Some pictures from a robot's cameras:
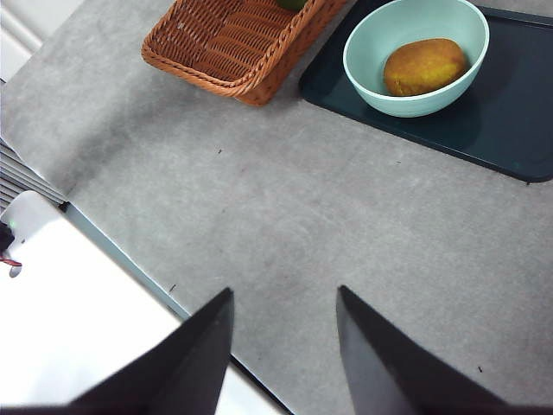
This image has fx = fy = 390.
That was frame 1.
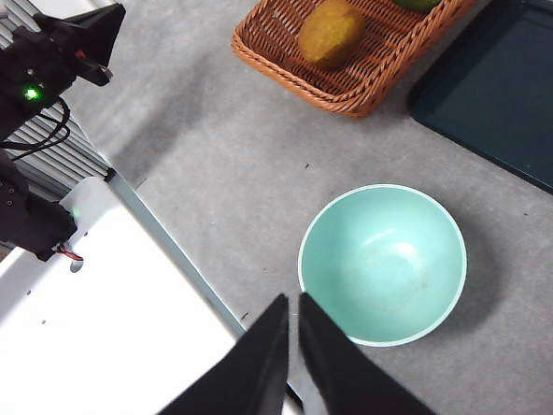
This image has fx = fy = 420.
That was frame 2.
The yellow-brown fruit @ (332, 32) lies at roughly 415 mm from the camera.
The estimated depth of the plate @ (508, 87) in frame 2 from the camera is 370 mm.
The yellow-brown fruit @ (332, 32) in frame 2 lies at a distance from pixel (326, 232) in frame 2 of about 204 mm.
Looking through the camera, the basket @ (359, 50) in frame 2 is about 451 mm away.
